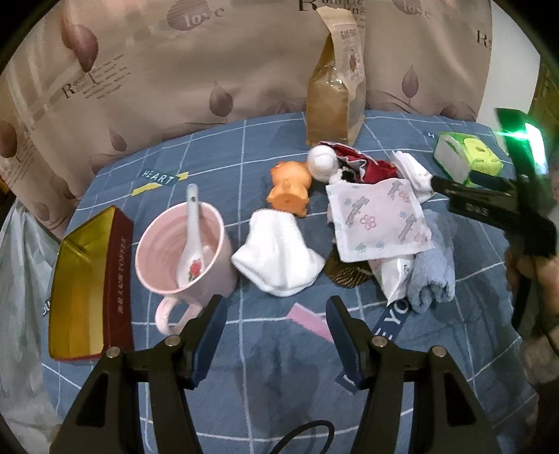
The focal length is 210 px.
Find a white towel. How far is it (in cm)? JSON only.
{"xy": [274, 257], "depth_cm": 19.5}
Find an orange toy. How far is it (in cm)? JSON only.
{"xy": [292, 178], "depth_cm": 25.3}
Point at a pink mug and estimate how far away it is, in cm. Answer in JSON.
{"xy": [161, 243], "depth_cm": 20.9}
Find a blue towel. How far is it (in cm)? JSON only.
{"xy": [432, 281], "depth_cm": 14.3}
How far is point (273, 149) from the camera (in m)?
0.352
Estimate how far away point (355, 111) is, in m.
0.282
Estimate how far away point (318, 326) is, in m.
0.198
